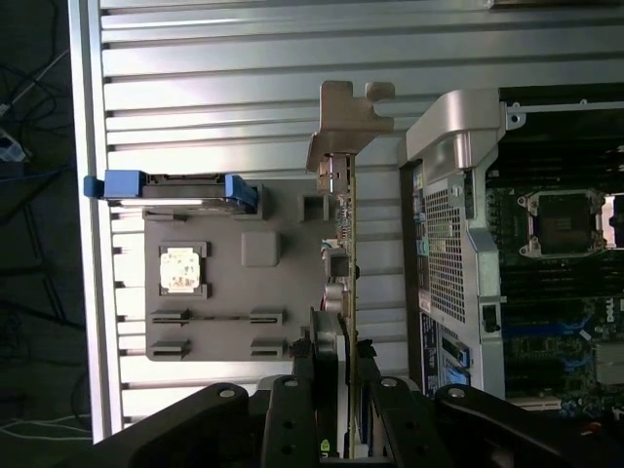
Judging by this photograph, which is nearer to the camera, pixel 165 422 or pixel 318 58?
pixel 165 422

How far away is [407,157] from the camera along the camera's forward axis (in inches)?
15.50

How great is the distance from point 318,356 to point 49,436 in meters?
1.599

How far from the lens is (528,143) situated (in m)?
0.422

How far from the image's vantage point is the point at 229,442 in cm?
9.7

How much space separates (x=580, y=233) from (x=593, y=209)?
3.0cm

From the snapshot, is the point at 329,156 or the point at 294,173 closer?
the point at 329,156

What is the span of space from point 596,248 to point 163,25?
557mm

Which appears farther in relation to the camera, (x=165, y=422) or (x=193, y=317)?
(x=193, y=317)

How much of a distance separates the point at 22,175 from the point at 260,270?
1.250m

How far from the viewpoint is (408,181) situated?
0.425m

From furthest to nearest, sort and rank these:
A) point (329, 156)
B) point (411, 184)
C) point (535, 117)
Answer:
point (411, 184) → point (535, 117) → point (329, 156)

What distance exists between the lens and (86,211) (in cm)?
44.6

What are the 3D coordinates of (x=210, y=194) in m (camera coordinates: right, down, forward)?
(-0.076, -0.034, 0.290)

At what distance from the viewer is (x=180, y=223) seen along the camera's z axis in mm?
438

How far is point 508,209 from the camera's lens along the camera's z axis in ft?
1.393

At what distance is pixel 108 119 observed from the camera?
44.8 cm

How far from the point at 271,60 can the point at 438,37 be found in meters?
0.195

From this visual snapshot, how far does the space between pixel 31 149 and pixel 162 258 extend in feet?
3.888

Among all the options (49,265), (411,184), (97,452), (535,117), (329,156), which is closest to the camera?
(97,452)

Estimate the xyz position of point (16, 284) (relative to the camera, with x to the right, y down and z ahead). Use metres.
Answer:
(-0.982, 0.151, 1.264)

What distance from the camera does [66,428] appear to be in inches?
50.91

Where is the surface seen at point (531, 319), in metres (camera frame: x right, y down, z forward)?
(0.247, 0.090, 0.425)
